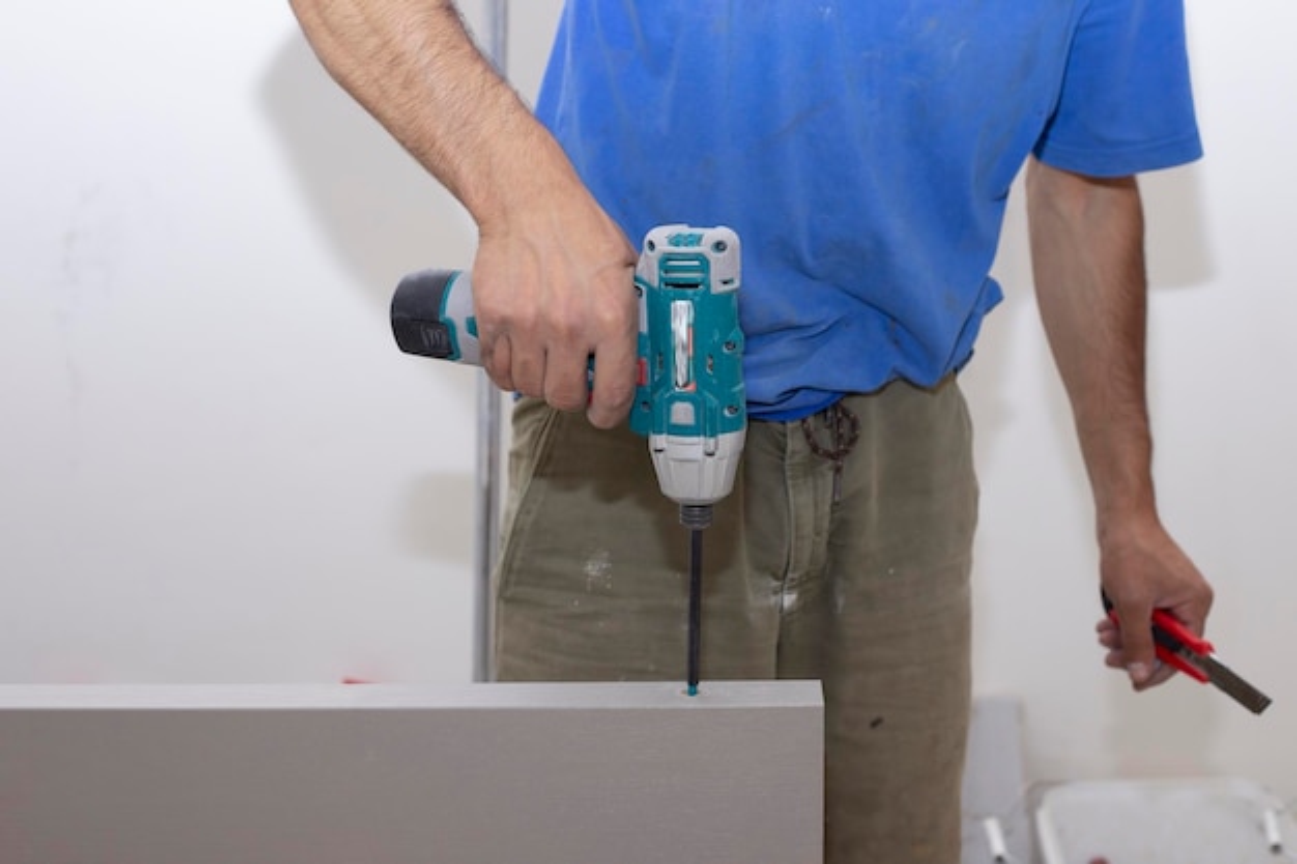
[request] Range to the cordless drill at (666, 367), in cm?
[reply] I'd say 126 cm.
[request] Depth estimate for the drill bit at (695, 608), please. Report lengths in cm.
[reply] Somewhere near 129 cm.
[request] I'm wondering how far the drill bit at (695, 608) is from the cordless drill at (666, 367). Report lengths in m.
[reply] Roughly 0.14 m.
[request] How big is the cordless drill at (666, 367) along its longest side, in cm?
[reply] Maybe 20 cm.
